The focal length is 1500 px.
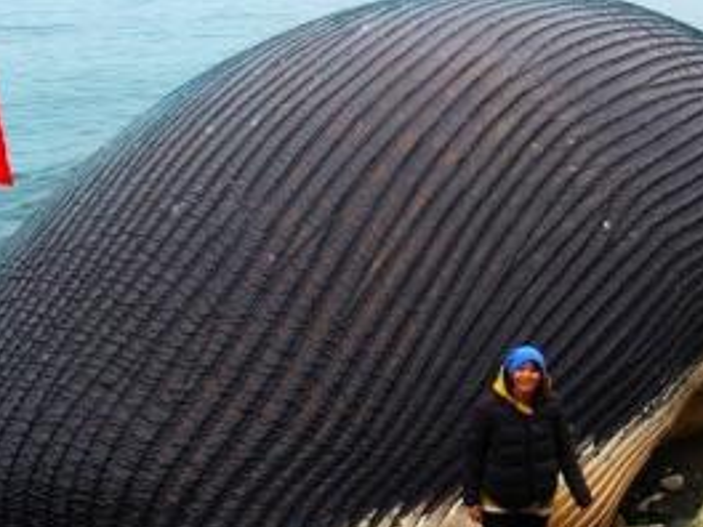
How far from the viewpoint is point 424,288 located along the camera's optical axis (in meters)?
8.00

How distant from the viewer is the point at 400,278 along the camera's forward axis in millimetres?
7979

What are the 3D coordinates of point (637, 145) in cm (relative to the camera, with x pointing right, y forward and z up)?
(175, 907, 73)

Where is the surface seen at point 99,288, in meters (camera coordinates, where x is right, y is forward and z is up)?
(-1.30, 7.96, -0.13)

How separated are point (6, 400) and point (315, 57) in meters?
2.75

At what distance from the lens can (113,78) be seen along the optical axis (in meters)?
29.8

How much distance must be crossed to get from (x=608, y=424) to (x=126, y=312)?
2.80 metres

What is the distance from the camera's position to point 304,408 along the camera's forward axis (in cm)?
759

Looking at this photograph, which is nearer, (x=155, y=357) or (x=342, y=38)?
(x=155, y=357)

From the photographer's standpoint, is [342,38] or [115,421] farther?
[342,38]

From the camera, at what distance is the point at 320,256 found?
7.94 m

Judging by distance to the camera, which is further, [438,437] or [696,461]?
[696,461]

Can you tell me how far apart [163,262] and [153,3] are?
34.6 meters

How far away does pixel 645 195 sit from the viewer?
8.94m

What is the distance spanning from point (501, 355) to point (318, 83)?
196 centimetres

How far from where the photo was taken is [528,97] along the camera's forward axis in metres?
8.84

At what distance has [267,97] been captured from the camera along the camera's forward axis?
8.72 metres

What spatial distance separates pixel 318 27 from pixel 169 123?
123 centimetres

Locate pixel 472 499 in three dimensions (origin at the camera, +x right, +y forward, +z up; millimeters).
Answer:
(607, 7475, -1183)

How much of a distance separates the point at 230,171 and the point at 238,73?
40.1 inches

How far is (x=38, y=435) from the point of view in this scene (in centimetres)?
760
